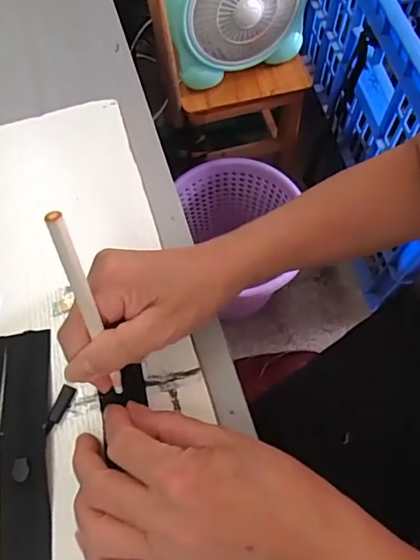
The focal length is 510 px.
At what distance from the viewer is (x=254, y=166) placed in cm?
94.1

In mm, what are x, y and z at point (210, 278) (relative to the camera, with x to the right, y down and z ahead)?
(0, -2, 319)

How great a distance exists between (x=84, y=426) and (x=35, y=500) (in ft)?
0.158

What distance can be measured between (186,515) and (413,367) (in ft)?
1.050

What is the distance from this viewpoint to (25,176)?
0.407 m

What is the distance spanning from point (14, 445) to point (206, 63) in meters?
0.638

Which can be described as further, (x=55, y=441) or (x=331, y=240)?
(x=331, y=240)

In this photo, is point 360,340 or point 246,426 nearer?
point 246,426

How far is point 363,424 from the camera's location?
0.508 m

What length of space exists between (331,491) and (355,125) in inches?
30.02

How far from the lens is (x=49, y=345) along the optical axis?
0.360m

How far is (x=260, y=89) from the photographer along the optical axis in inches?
32.56

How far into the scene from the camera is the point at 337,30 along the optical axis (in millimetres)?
896

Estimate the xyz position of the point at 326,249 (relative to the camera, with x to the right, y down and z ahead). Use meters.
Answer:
(0.086, -0.024, 0.379)

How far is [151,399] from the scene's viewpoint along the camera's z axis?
1.134ft

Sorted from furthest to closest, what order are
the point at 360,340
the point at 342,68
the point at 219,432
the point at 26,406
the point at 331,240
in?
1. the point at 342,68
2. the point at 360,340
3. the point at 331,240
4. the point at 26,406
5. the point at 219,432

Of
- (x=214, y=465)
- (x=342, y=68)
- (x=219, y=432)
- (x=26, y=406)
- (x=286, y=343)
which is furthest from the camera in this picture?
(x=286, y=343)

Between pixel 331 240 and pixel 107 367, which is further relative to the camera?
pixel 331 240

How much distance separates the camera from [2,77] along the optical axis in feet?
1.575

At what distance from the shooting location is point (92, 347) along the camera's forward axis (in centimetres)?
29.8

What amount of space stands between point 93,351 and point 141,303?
0.126 ft

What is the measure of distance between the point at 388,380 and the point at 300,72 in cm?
54.9

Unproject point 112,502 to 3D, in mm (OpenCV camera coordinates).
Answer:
(-52, 116, 284)
